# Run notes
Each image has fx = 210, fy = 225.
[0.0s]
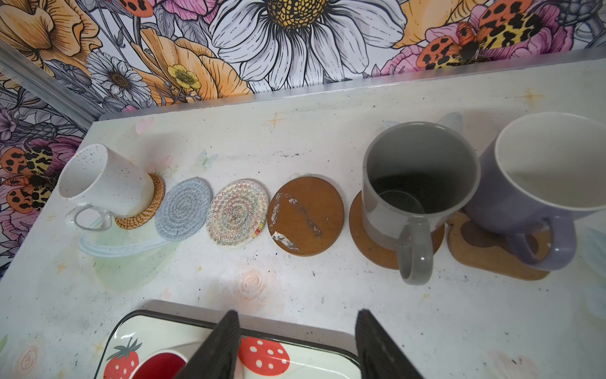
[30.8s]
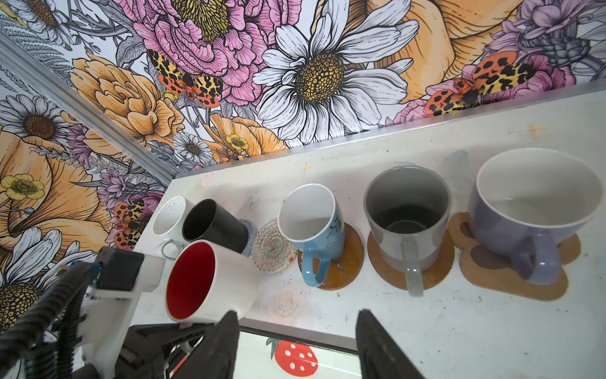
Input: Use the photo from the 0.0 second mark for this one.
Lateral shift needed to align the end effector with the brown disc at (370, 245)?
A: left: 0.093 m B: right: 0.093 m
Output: B
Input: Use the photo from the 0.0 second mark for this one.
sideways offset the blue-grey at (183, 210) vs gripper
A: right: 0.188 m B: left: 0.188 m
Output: B
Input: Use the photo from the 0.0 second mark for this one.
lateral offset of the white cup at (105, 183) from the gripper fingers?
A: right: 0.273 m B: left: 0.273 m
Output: B
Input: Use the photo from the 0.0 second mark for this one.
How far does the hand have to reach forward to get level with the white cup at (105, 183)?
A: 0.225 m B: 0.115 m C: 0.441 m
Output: A
